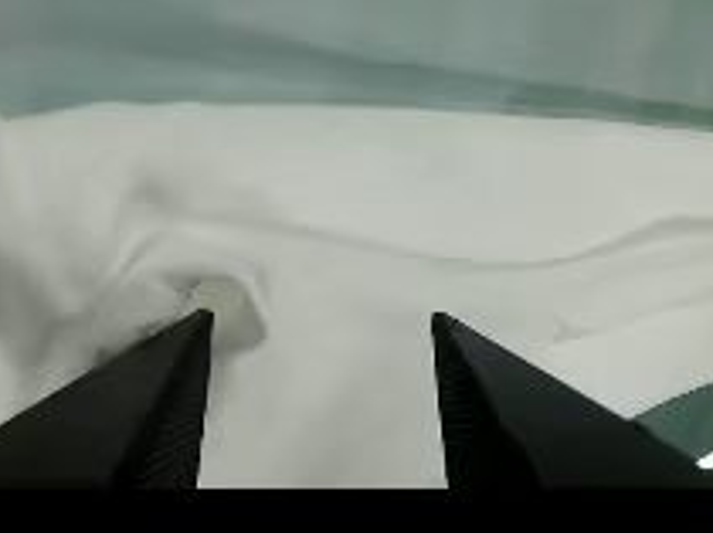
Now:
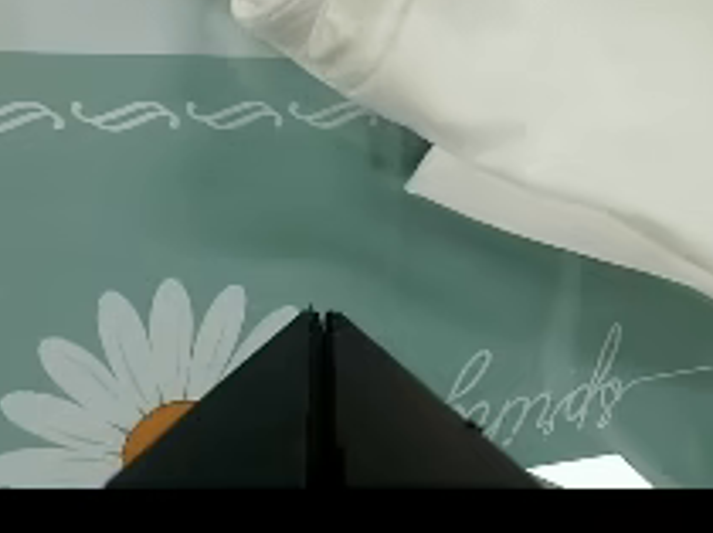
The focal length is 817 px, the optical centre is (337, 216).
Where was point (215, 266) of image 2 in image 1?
out of view
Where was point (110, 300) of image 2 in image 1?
out of view
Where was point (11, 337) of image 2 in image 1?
out of view
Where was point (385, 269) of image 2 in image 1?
out of view
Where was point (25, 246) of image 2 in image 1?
out of view
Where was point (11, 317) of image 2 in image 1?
out of view
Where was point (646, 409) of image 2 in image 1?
out of view
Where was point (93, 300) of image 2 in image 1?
out of view
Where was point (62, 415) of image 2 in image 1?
out of view
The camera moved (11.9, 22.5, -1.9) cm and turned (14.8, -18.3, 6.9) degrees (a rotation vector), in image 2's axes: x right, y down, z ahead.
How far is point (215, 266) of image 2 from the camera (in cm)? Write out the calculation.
In image 1: out of view, so can't triangulate
Depth by eye ≈ 26.5 cm
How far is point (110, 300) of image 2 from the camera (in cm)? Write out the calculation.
In image 1: out of view, so can't triangulate
Depth by eye ≈ 25.4 cm
